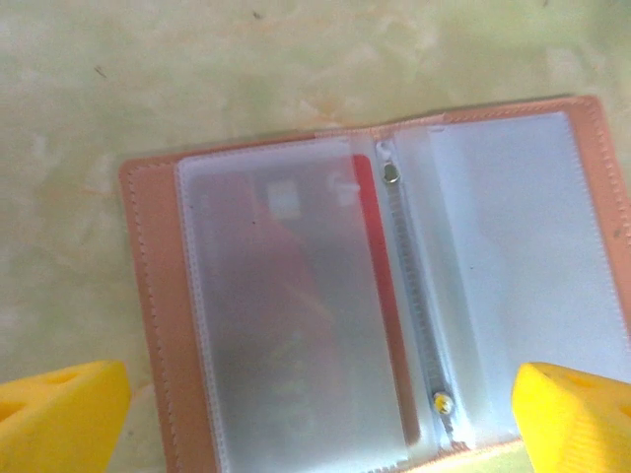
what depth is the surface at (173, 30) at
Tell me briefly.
Roughly 12.4 centimeters from the viewpoint.
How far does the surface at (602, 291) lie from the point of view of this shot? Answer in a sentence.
I'd say 12.7 centimeters.
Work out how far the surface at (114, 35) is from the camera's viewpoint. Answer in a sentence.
I'd say 12.1 centimeters.
